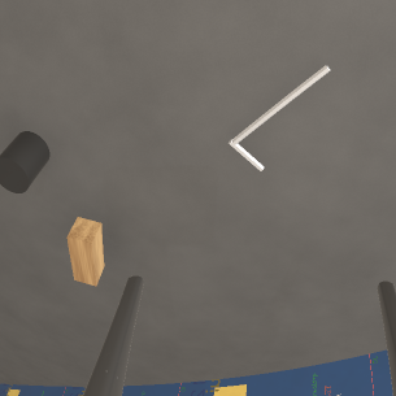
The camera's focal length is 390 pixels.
- If I'm looking through this camera, how far away is the cap located at (21, 162)?
- Maybe 21.0 cm.
- Does the camera see the hex key located at (271, 113) at a greater distance than the block located at (86, 251)?
- nope
- Roughly how much farther back than the spot at (209, 65) is the spot at (104, 155)?
- Estimated 4.8 cm.
- Next, the distance between the cap located at (21, 162) and the hex key located at (271, 113).
- They're about 14.2 cm apart.
